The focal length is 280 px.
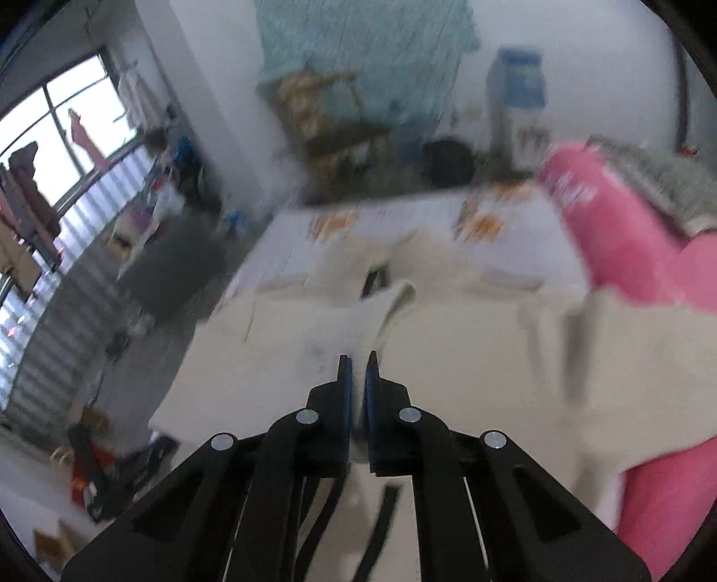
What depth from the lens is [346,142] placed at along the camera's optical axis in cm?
106.3

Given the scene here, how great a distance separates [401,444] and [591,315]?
0.26 meters

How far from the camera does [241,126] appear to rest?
1295 millimetres

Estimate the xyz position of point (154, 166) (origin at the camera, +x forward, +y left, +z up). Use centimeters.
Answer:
(151.2, 151.8, 98.4)

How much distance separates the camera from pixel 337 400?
9.1 cm

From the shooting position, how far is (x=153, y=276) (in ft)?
3.83

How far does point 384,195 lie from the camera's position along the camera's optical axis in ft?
4.74

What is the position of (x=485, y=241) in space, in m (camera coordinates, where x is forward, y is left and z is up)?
(0.378, -0.196, 0.084)

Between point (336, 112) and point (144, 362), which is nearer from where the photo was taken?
point (144, 362)

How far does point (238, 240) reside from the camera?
162.9cm

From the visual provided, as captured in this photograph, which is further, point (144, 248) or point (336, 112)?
point (336, 112)

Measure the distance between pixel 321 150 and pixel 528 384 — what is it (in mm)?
1166

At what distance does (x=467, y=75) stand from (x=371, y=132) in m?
0.83

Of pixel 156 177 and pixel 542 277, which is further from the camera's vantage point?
pixel 156 177

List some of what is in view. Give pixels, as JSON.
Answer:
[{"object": "cream cloth", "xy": [381, 314]}]

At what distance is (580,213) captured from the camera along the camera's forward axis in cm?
33.5

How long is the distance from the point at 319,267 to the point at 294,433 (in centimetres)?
35.5

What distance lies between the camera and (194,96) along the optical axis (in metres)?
1.06
